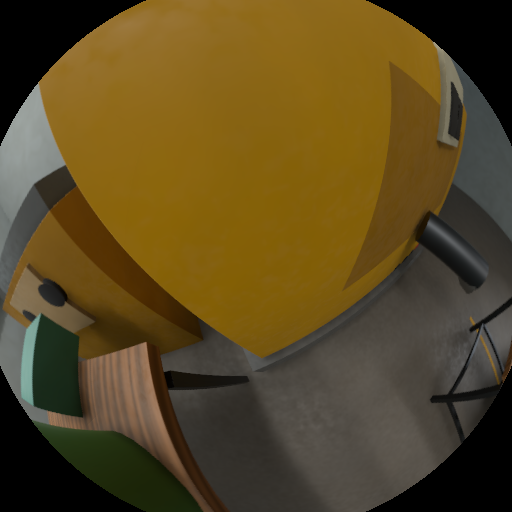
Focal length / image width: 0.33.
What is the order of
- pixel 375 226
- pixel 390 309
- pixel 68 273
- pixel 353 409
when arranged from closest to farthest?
pixel 375 226 → pixel 68 273 → pixel 353 409 → pixel 390 309

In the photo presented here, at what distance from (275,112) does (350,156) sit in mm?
116

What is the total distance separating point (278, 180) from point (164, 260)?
0.465ft

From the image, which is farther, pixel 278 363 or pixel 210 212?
pixel 278 363

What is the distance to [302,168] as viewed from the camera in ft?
0.495

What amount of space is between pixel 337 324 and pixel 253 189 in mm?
938

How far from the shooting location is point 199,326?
1.314 m

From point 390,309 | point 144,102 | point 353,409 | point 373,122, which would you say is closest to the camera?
point 144,102

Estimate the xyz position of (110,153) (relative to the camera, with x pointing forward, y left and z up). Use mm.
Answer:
(72, 106, 74)

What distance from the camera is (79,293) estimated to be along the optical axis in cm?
46.1

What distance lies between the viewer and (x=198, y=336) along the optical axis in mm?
1177

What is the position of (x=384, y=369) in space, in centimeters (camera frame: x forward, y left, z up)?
(78.5, -96.1, -84.8)

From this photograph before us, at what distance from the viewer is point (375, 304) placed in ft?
3.732

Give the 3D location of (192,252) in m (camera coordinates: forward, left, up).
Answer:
(0.168, 0.067, 0.004)

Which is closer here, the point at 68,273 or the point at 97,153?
the point at 97,153

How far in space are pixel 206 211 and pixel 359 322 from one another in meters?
1.403

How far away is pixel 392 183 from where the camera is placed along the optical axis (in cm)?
23.2

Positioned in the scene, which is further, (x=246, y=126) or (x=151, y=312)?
(x=151, y=312)

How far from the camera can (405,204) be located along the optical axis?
323mm

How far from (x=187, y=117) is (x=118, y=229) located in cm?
10.9

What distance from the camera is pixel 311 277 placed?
325mm

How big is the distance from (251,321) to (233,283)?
0.534ft

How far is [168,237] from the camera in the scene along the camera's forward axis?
14.4cm
